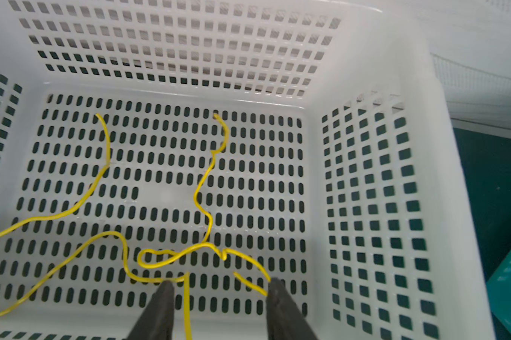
Q1. With 2 centimetres more along my pointing direction, would I still be short of the white basket located at (441,209)? (Y/N)
A1. Y

Q2. Does the white basket located at (441,209) appear on the left or right relative to the tool tip? Reply in plain English.
A2. Pretty sure it's right.

